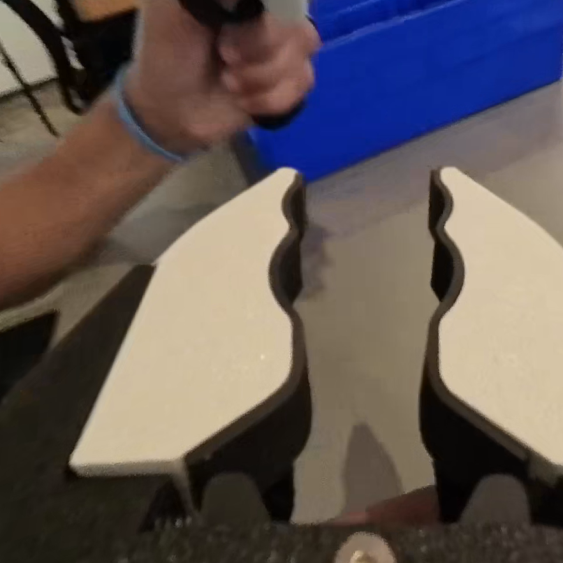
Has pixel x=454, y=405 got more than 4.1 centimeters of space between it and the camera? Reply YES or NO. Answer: YES.
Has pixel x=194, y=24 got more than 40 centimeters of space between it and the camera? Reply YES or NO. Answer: NO.
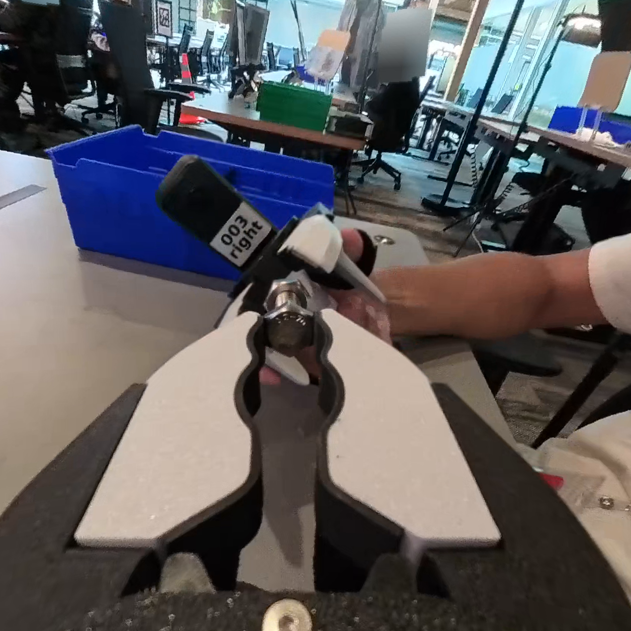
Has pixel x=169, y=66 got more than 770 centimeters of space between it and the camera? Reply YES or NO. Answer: NO.
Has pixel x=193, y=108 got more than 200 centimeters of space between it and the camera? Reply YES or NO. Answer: NO.
